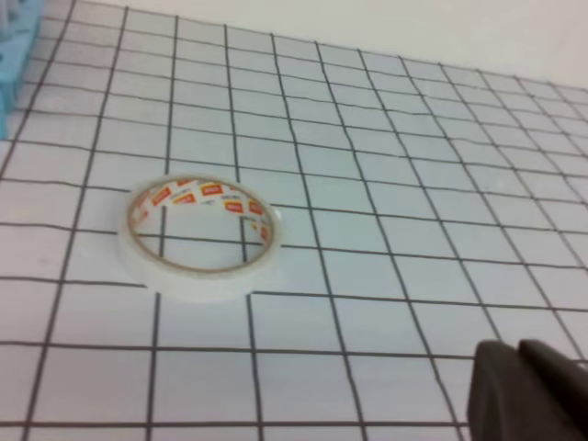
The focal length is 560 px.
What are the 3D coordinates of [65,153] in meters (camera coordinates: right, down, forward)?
(-0.127, -0.048, 0.326)

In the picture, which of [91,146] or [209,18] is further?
[209,18]

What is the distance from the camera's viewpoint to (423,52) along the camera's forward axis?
0.57 meters

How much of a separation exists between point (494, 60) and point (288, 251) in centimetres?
40.2

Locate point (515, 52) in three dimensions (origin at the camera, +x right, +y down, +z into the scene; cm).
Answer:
(24.1, -19.2, 58.7)

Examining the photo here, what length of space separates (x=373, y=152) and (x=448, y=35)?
226mm

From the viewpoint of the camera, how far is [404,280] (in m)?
0.32

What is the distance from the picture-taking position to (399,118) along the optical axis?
0.47 meters

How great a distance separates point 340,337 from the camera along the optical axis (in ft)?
0.90

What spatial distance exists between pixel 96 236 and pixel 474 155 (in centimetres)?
30.3

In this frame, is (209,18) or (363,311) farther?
(209,18)

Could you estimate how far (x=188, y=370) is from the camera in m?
0.24

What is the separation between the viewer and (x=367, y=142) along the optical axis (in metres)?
0.42

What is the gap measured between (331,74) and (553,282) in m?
0.26

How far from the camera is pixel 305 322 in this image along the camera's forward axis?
27.5cm

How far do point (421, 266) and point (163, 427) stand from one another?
17.8 centimetres

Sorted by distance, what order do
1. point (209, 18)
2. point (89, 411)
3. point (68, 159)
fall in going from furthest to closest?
point (209, 18) > point (68, 159) > point (89, 411)

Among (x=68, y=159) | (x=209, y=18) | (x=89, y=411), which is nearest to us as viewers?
(x=89, y=411)

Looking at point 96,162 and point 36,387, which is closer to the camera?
point 36,387

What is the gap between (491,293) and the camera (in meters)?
0.33

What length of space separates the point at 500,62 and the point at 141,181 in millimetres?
435

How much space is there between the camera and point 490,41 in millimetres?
575

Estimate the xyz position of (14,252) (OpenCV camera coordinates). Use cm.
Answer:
(-12.6, 0.7, 26.4)
